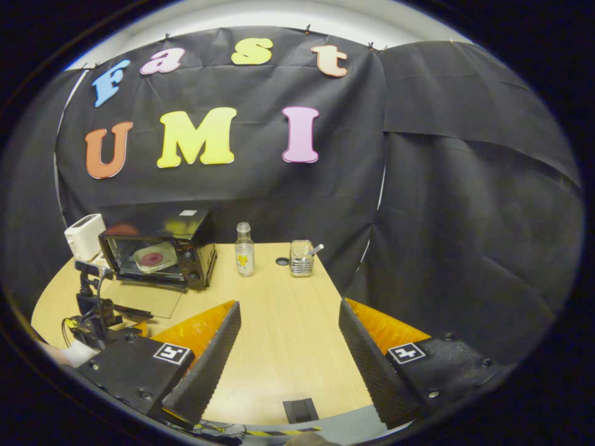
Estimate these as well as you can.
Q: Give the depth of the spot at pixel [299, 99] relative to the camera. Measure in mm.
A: 697
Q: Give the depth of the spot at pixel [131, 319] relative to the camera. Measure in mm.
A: 302
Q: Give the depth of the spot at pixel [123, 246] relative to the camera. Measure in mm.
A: 461
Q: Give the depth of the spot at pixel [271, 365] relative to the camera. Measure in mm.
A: 295
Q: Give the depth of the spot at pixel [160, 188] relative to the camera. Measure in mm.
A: 683
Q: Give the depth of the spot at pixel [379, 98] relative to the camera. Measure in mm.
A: 738
